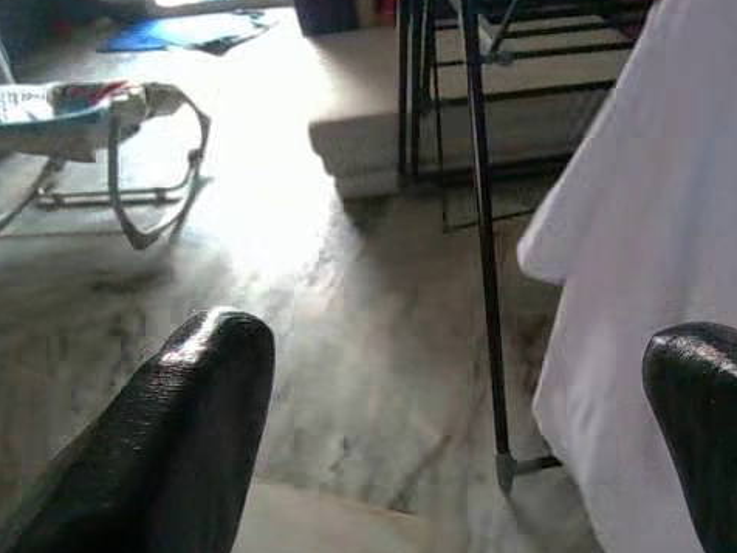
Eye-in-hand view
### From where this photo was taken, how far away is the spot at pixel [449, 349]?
Estimated at 0.992 metres.

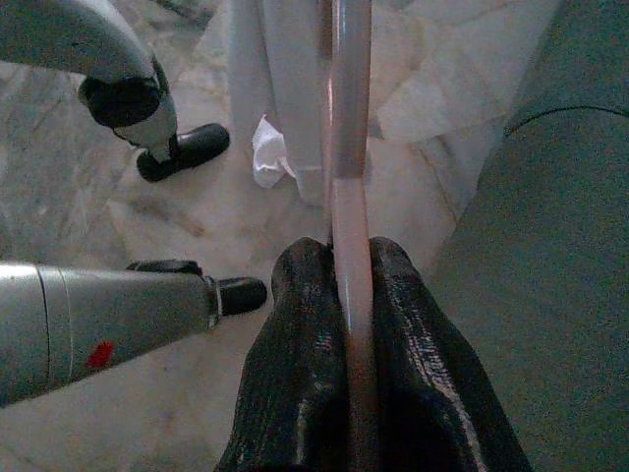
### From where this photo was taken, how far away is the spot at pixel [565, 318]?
Estimated at 0.343 metres.

